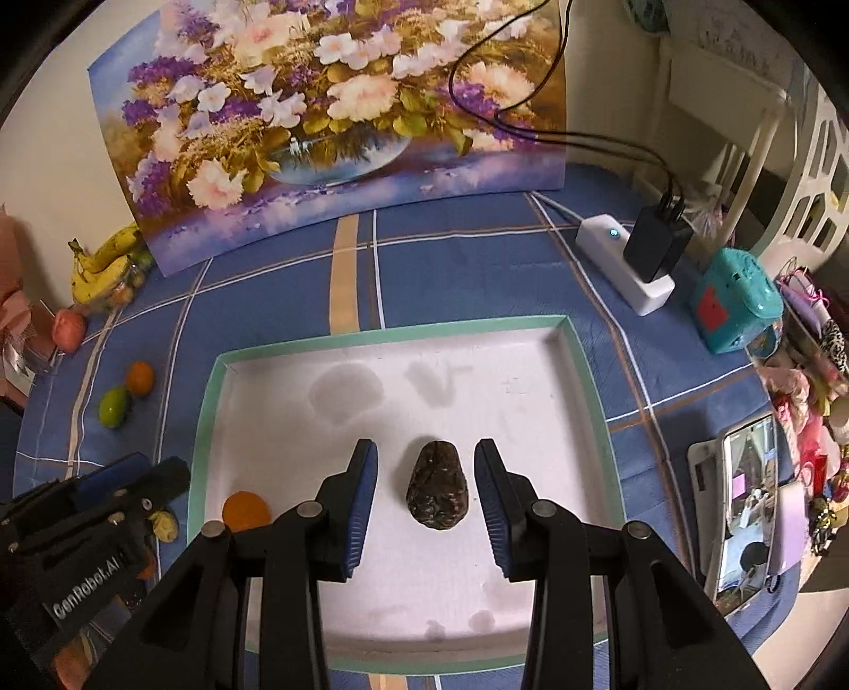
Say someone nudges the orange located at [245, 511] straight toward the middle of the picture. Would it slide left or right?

right

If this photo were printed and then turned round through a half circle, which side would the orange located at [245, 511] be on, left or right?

right

